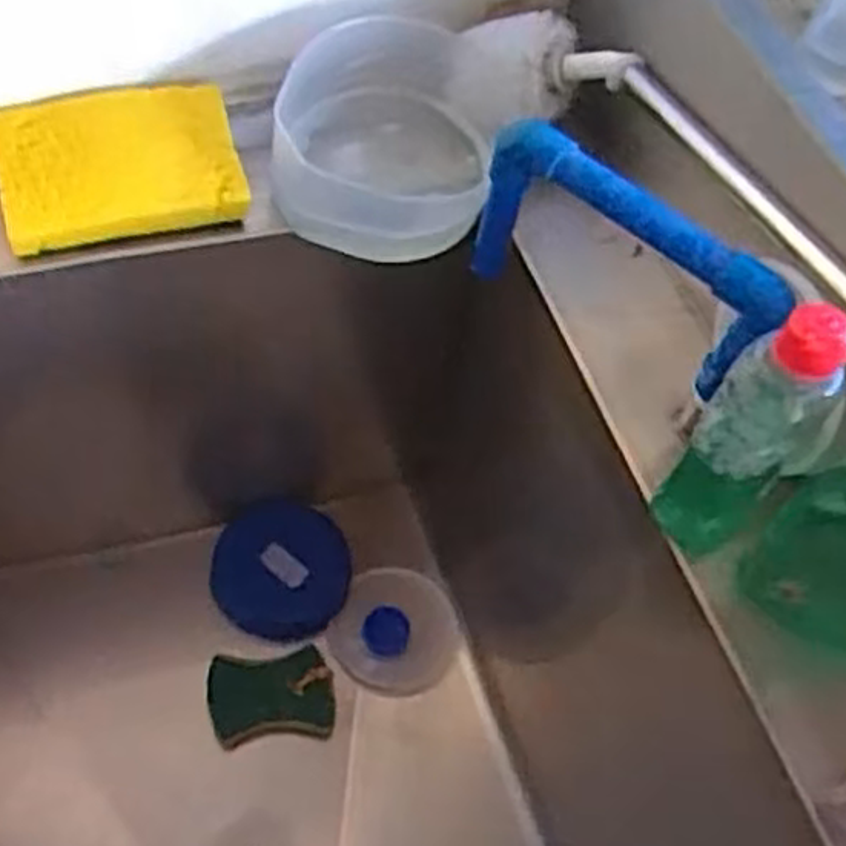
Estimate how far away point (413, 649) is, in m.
0.912
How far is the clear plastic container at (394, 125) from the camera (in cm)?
67.0
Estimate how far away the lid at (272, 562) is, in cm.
93.5
